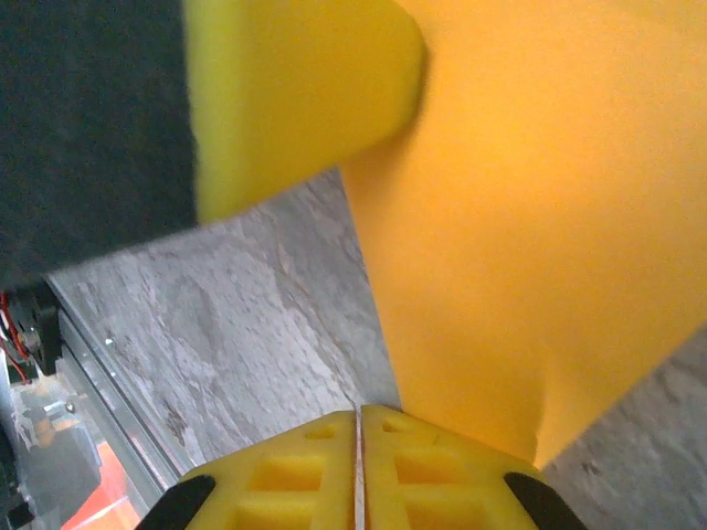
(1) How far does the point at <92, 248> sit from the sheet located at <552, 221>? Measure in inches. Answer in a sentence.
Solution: Taking depth into account, the sheet located at <552, 221> and the point at <92, 248> are 2.4 in apart.
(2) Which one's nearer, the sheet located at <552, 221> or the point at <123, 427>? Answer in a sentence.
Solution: Between the sheet located at <552, 221> and the point at <123, 427>, the one that comes first in depth is the sheet located at <552, 221>.
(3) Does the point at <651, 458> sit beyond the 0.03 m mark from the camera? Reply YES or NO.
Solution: YES.
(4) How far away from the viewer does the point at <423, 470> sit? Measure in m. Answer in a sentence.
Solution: From where the picture was taken, the point at <423, 470> is about 0.072 m away.
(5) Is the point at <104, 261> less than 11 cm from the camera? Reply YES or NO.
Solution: NO.
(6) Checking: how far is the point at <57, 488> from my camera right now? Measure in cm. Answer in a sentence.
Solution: The range from the camera to the point at <57, 488> is 42.2 cm.
